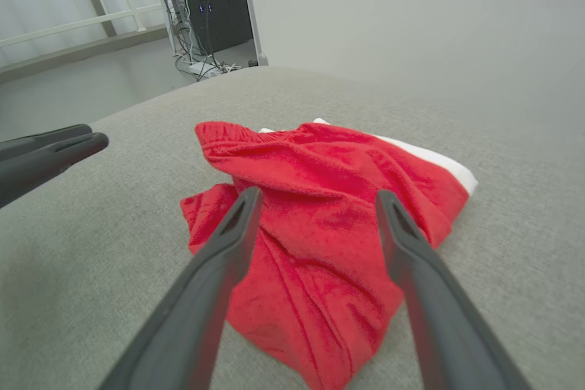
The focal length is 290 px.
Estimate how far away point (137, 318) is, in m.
0.16
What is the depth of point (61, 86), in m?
1.72
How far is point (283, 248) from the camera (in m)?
0.15
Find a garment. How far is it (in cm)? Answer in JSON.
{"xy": [323, 220], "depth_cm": 14.9}
